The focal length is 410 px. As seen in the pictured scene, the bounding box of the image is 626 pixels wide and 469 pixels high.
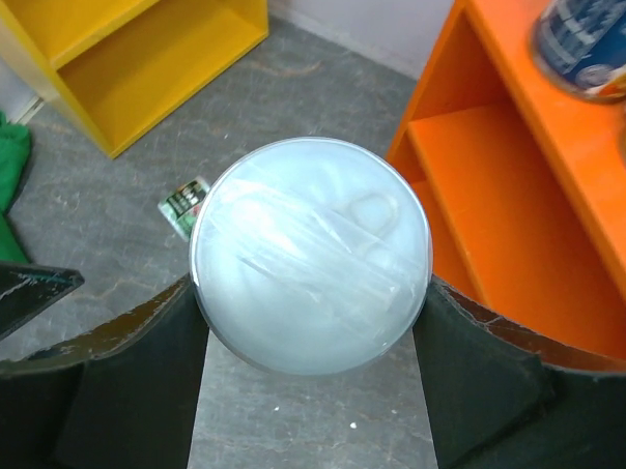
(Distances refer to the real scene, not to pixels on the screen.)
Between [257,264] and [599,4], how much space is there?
0.798ft

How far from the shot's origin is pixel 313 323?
119 mm

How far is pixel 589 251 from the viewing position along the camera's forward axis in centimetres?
40.0

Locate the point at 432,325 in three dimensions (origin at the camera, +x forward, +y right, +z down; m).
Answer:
(0.119, 0.035, 0.027)

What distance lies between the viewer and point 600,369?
0.200 ft

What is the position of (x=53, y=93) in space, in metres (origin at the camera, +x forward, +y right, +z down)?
(0.513, -0.331, -0.179)

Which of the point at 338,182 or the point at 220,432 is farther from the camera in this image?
the point at 220,432

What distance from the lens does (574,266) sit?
39.3 cm

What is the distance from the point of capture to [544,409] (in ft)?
0.202

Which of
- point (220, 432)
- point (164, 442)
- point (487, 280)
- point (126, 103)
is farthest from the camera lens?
point (126, 103)

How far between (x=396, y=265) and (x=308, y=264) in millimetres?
26

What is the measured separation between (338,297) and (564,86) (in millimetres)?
243

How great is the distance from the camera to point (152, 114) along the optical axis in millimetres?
627

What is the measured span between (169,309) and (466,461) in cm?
8.1

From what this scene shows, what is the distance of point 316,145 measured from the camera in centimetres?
12.9

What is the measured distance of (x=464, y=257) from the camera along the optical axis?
1.297ft

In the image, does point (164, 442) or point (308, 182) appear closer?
point (164, 442)

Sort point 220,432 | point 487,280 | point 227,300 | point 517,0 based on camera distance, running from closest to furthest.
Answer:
1. point 227,300
2. point 517,0
3. point 487,280
4. point 220,432

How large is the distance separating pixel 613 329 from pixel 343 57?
1.879ft

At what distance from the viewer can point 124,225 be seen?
576 millimetres

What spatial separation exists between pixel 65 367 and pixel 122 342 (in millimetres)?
18

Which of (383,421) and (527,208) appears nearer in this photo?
(527,208)

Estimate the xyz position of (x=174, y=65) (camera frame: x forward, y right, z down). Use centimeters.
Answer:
(66.2, -22.7, -27.7)
